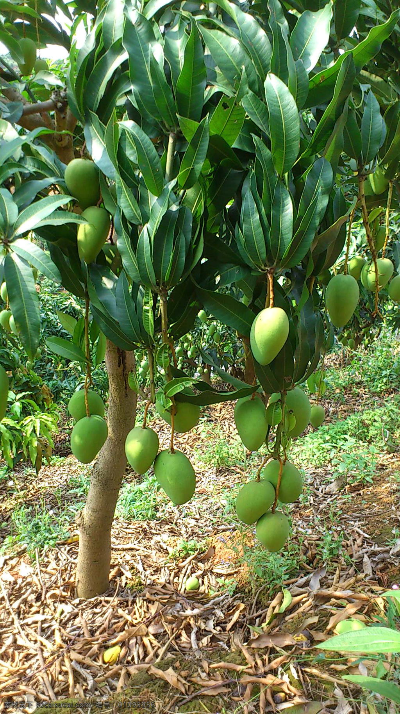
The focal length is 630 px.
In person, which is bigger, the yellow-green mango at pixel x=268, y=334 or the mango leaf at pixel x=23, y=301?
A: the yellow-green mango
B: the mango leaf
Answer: B
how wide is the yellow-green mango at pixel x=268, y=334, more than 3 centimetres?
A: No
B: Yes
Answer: B
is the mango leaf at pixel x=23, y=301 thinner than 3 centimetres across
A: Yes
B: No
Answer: B
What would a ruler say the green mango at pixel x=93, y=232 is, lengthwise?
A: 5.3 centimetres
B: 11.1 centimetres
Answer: B
